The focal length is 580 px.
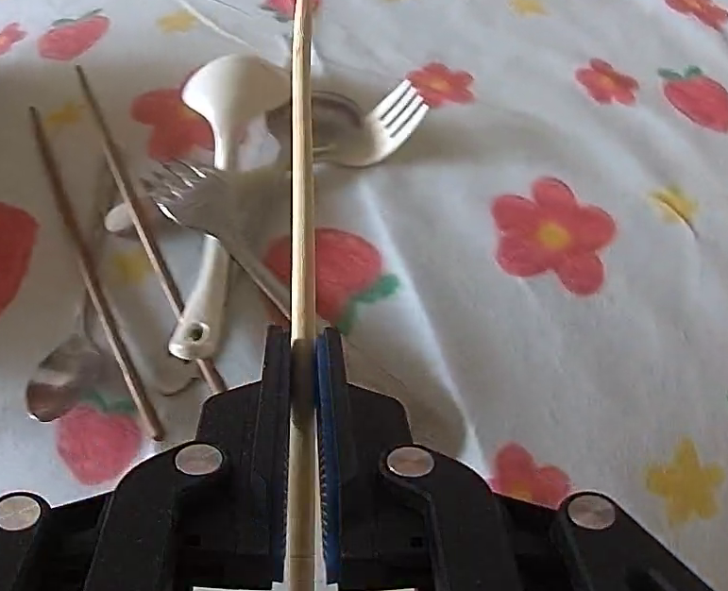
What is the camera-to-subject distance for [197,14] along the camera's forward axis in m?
0.31

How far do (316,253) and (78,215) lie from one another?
11.2cm

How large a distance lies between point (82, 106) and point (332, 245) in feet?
0.54

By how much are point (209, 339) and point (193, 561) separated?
129mm

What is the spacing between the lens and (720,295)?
22.0 cm

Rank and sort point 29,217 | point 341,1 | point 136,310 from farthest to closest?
point 341,1 → point 29,217 → point 136,310

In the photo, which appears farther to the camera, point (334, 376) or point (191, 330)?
point (191, 330)

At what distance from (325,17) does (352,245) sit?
15.7 cm

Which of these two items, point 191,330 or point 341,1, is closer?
point 191,330

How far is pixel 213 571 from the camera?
71mm

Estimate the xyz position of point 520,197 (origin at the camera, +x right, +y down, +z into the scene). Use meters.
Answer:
(0.069, -0.041, 0.244)

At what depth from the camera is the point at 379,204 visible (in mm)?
243

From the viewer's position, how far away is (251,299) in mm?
221

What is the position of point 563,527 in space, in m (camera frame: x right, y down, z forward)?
(0.027, 0.032, 0.071)

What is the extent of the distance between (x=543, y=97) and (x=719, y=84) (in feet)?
0.40

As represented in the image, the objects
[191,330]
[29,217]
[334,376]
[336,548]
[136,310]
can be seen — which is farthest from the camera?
[29,217]

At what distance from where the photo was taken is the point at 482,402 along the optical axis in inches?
7.98

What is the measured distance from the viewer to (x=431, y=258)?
0.23 m

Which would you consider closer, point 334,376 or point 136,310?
point 334,376

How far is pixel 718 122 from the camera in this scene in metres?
0.27

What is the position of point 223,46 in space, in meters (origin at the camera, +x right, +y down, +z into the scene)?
(-0.077, -0.137, 0.294)

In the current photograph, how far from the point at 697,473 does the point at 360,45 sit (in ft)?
0.86

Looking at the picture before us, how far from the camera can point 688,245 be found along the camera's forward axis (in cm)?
23.2
